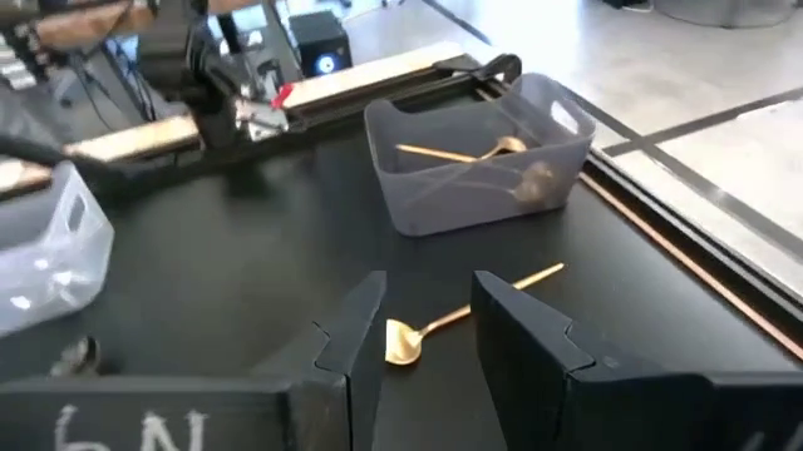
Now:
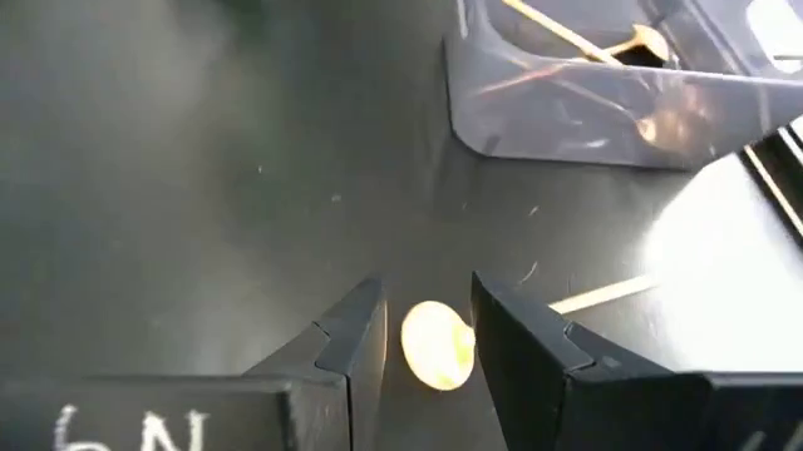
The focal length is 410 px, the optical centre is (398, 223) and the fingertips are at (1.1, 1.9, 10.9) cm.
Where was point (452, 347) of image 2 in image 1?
[396, 340]
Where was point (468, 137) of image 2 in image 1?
[402, 229]
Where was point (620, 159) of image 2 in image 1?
[506, 215]
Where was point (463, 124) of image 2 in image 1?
[398, 223]
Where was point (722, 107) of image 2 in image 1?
[557, 164]
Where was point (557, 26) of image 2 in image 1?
[448, 154]
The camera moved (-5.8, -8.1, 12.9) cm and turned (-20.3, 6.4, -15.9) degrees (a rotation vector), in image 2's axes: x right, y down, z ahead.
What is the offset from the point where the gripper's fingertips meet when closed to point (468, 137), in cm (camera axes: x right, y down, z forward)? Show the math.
In image 1: (402, 229)
Lens distortion: small
Without the rotation = (402, 229) rotated by (20.3, -6.4, 15.9) degrees = (374, 74)
Parallax in x = 374 − 468 = -94 px
Pixels from centre = 374 − 398 = -24 px
Depth = (focal length × move right − pixels from centre × move ahead) / parallax = (410 × (-5.8) − (-24) × 12.9) / (-94) = (-2378 − (-309.6)) / (-94) = -2068.4 / (-94) = 22.0 cm
Right of the camera = (x − centre x) × depth / focal length = (468 − 398) × 22.0 / 410 = 3.8 cm
Down from the camera = (y − centre y) × depth / focal length = (137 − 223) × 22.0 / 410 = -4.6 cm
From the fingertips = (right, down, depth) − fingertips = (3.8, -4.6, 22.0) − (1.1, 1.9, 10.9) = (2.7, -6.5, 11.1) cm
Would the fingertips close on that exact spot? no
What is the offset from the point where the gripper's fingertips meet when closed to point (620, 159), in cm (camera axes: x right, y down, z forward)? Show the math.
In image 1: (506, 215)
Lens distortion: small
Without the rotation = (506, 215) rotated by (20.3, -6.4, 15.9) degrees = (482, 92)
Parallax in x = 482 − 620 = -138 px
Pixels from centre = 482 − 398 = 84 px
Depth = (focal length × move right − pixels from centre × move ahead) / parallax = (410 × (-5.8) − 84 × 12.9) / (-138) = (-2378 − 1083.6) / (-138) = -3461.6 / (-138) = 25.1 cm
Right of the camera = (x − centre x) × depth / focal length = (620 − 398) × 25.1 / 410 = 13.6 cm
Down from the camera = (y − centre y) × depth / focal length = (159 − 223) × 25.1 / 410 = -3.9 cm
From the fingertips = (right, down, depth) − fingertips = (13.6, -3.9, 25.1) − (1.1, 1.9, 10.9) = (12.5, -5.8, 14.2) cm
Would the fingertips close on that exact spot? no
